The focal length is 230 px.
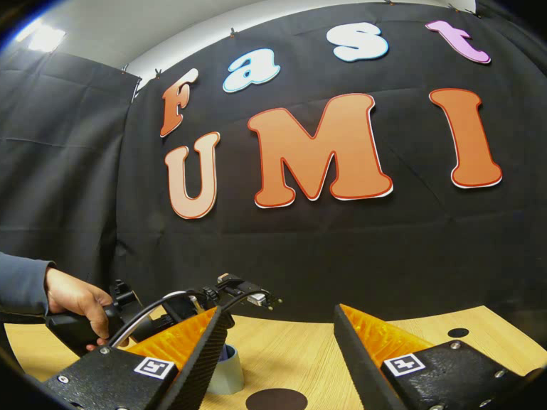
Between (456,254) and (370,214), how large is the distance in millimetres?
255

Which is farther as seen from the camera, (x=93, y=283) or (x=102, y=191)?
(x=102, y=191)

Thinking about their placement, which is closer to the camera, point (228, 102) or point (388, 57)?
point (388, 57)

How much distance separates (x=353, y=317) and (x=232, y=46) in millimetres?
1141

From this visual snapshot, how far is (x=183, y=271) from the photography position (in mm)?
833

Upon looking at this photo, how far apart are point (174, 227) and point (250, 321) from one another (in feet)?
1.67

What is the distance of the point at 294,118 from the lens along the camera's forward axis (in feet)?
1.96

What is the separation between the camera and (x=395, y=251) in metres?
0.48

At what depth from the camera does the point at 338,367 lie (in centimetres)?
32.8

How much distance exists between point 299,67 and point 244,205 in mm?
542

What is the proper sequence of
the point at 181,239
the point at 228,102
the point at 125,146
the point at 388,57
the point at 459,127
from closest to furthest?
the point at 459,127 → the point at 388,57 → the point at 228,102 → the point at 181,239 → the point at 125,146

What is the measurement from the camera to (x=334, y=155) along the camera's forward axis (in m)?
0.54

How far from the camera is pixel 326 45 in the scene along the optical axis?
568mm

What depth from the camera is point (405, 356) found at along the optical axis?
2.44 inches

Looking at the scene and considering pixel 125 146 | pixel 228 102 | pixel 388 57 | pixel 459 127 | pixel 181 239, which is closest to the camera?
pixel 459 127

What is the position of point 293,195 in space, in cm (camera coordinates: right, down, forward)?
(5.2, -3.0, 59.5)

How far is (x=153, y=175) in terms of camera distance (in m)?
0.96

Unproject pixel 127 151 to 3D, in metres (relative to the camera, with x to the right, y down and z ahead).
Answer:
(-0.756, -0.319, 0.982)

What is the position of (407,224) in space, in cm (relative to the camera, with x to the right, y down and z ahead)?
(31.3, 4.9, 46.5)

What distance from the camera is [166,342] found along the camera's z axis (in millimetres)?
91

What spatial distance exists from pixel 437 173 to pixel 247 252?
58.0 cm

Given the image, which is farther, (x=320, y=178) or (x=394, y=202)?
(x=320, y=178)

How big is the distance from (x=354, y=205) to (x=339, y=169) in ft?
0.35
